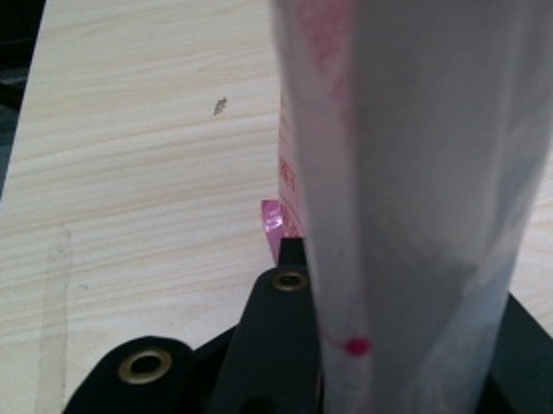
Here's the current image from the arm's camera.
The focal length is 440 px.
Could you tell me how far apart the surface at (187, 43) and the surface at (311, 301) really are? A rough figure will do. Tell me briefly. The surface at (311, 301) lies at a distance from the surface at (187, 43) of about 0.26m.
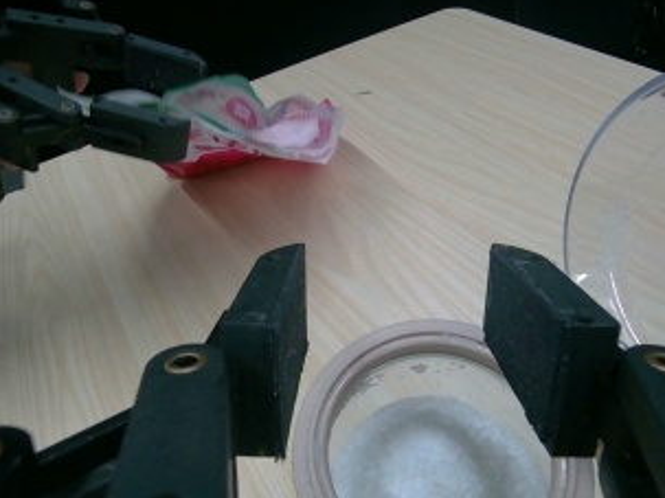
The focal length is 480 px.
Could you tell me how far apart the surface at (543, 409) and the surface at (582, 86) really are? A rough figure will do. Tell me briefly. The surface at (582, 86) lies at a distance from the surface at (543, 409) of about 0.43m.
